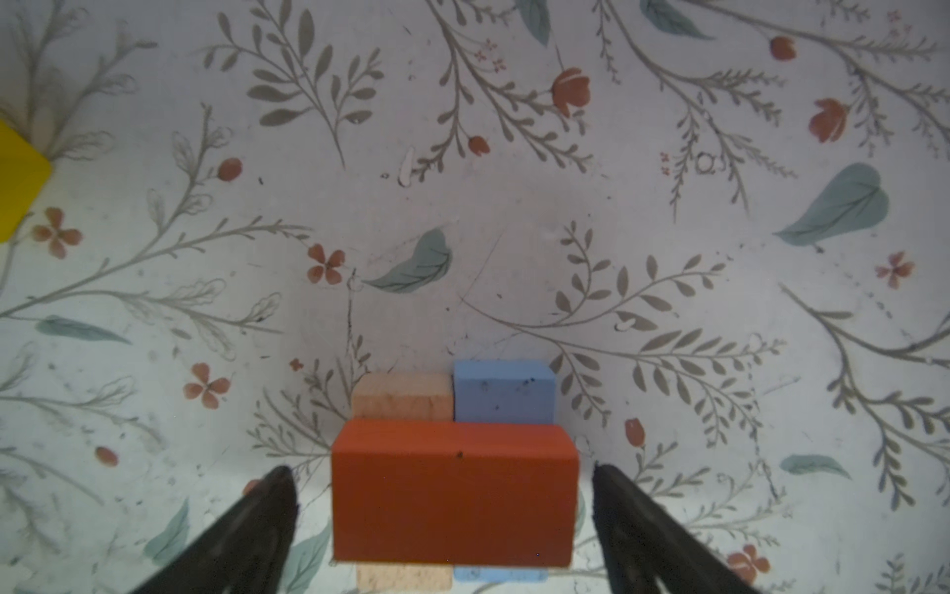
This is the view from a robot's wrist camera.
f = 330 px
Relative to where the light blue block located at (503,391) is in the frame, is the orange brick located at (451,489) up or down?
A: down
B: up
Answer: A
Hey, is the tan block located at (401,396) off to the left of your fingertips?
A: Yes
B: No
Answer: A
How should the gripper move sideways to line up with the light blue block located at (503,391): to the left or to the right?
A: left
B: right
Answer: B
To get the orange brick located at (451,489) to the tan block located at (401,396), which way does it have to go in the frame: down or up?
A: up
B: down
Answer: A
